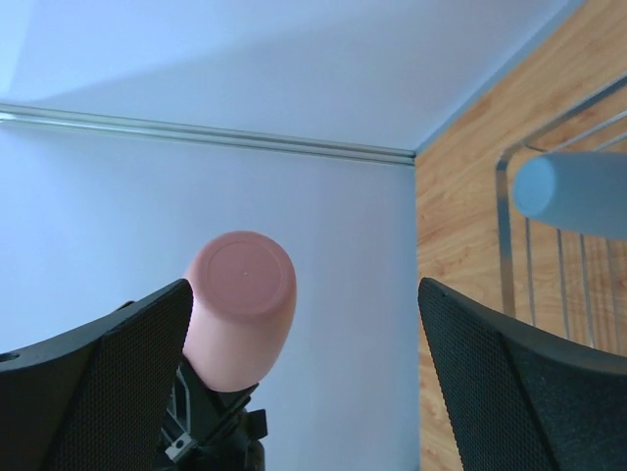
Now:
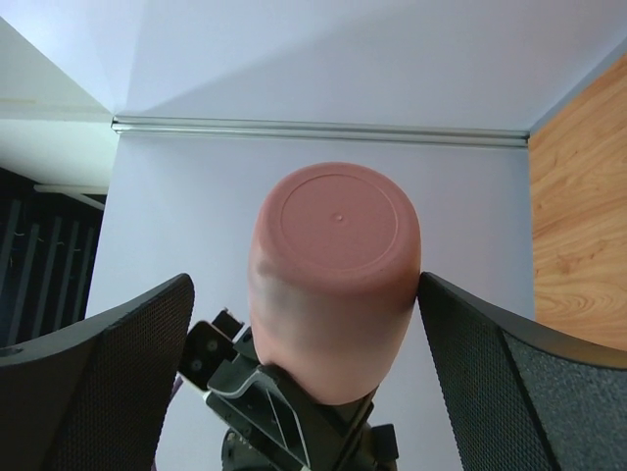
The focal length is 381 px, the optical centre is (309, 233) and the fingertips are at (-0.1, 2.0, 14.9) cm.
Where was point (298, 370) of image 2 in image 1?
[202, 366]
